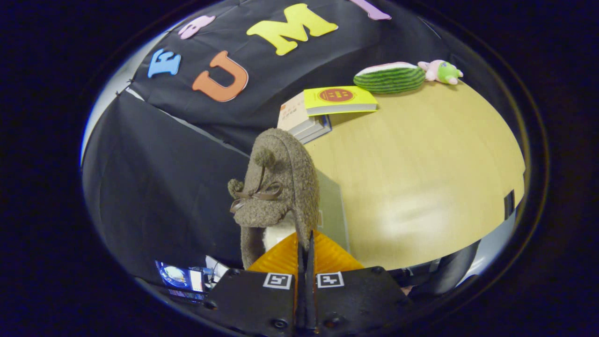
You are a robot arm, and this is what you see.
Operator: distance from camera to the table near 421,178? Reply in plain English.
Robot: It's 12in away.
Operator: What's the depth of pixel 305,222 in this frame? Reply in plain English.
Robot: Roughly 5in.
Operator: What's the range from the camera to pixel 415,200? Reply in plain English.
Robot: Approximately 12in.
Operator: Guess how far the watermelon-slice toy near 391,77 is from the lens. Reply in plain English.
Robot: The watermelon-slice toy near 391,77 sits about 15in away.
